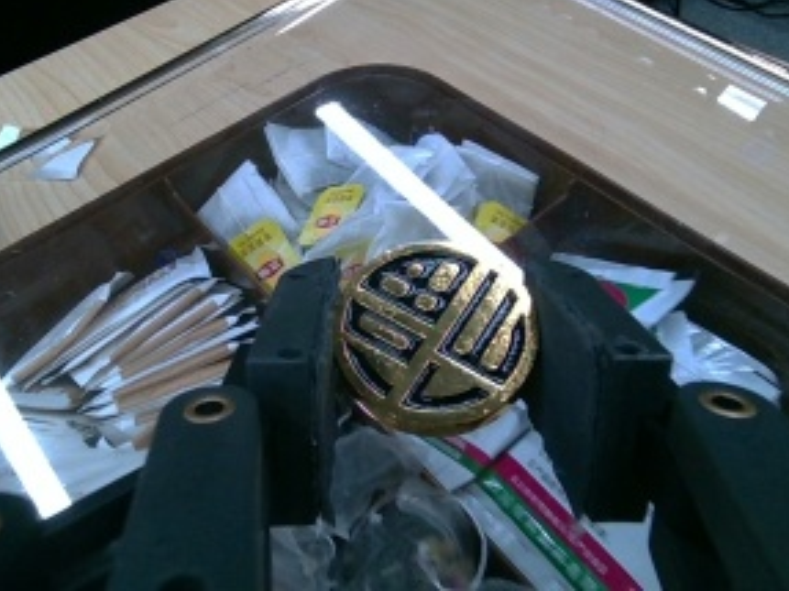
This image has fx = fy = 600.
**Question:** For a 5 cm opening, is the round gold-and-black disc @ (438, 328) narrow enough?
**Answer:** Yes

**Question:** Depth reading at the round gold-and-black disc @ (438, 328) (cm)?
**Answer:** About 8.3 cm

